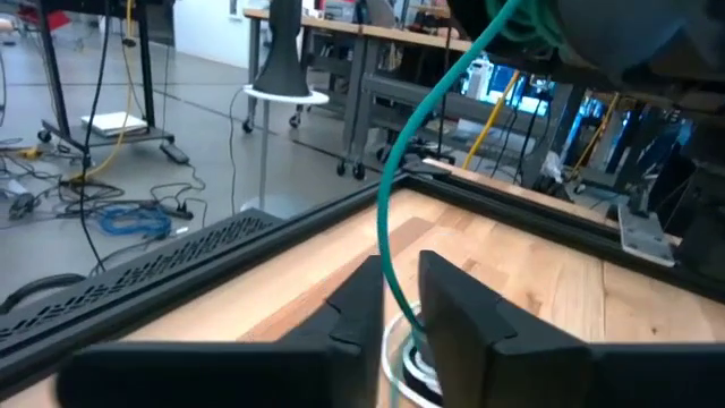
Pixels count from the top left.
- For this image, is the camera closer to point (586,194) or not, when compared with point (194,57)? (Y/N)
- Y.
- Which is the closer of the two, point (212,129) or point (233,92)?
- Point (212,129).
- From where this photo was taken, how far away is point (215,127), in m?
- 3.22 m.
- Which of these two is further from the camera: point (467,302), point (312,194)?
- Point (312,194).
